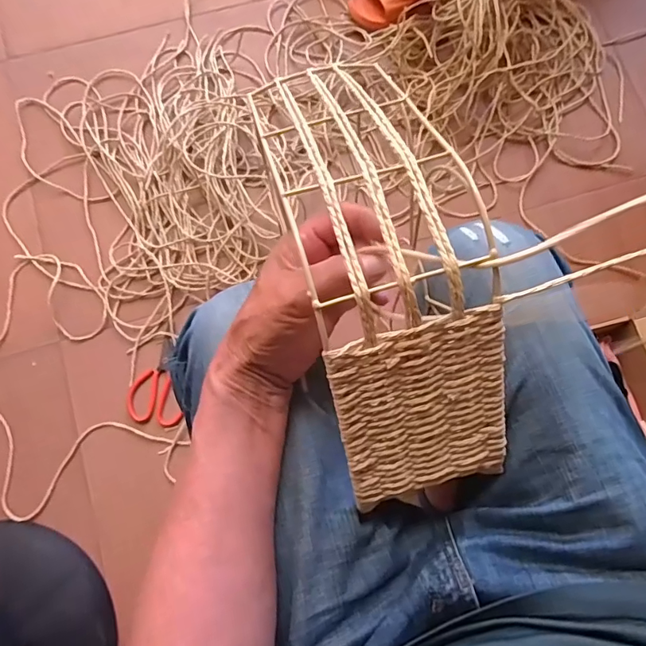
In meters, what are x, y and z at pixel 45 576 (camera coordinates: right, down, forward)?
(-0.420, 0.384, 0.733)

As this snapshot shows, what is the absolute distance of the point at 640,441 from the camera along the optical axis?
1.271 ft

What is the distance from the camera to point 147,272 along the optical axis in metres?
0.86

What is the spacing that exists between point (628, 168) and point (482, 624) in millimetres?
886

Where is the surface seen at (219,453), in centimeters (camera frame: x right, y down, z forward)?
(-6.9, 8.8, 32.6)

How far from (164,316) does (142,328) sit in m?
0.04

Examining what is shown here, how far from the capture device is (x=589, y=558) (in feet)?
1.16

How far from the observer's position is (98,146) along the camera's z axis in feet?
2.97

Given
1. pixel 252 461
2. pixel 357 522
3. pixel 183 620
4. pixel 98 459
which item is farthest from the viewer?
pixel 98 459

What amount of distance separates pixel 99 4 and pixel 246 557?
43.58 inches

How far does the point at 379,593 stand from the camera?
1.241 feet

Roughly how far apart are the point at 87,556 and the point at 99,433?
0.19m

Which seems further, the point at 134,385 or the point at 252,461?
the point at 134,385

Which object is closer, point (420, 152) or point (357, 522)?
point (357, 522)

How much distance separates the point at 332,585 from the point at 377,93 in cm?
86.4

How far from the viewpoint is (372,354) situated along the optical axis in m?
0.30

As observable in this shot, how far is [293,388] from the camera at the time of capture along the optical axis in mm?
385

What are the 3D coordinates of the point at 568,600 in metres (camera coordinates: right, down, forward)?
(0.173, 0.196, 0.341)

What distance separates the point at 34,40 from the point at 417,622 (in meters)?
1.18

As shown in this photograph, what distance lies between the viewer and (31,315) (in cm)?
84.2

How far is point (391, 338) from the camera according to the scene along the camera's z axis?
29.9 centimetres

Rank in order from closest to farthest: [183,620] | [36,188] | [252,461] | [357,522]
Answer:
[183,620]
[252,461]
[357,522]
[36,188]

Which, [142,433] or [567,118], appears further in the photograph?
[567,118]
